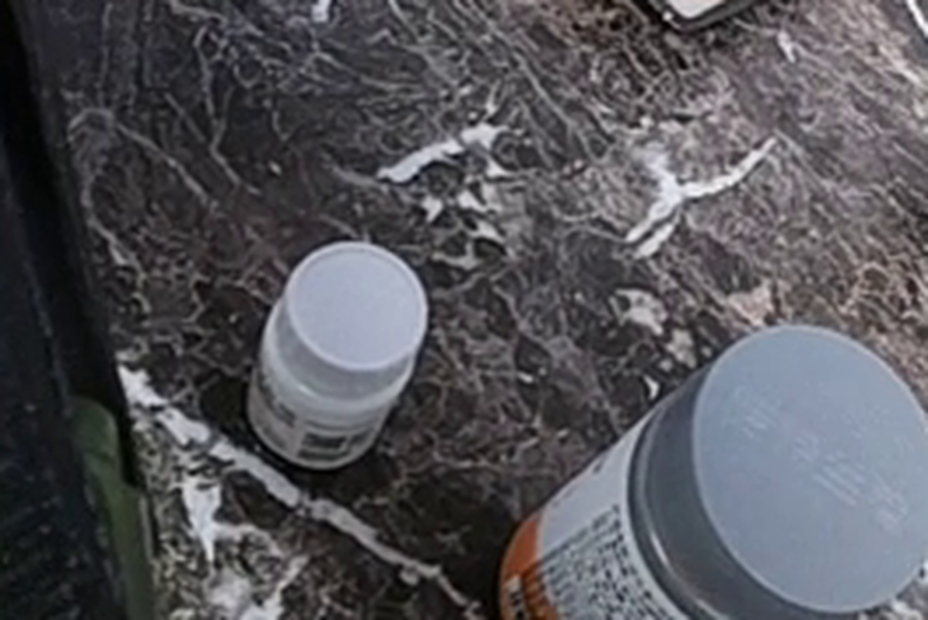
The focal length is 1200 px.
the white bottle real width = 3.1 cm
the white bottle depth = 23.7 cm
